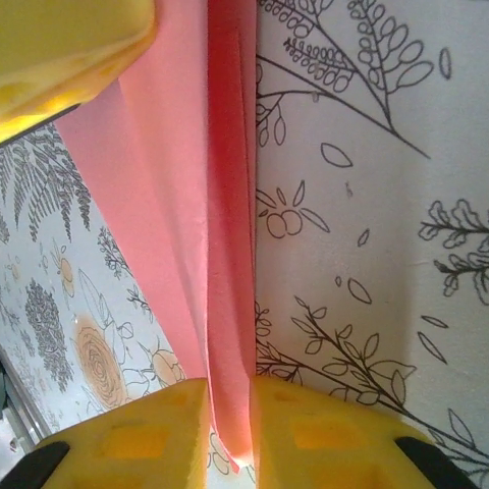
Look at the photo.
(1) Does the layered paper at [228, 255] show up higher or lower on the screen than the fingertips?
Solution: higher
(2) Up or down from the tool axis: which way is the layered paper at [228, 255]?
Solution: up
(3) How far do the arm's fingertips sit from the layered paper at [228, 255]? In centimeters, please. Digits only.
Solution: 3.4
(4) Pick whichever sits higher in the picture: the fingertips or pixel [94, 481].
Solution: the fingertips
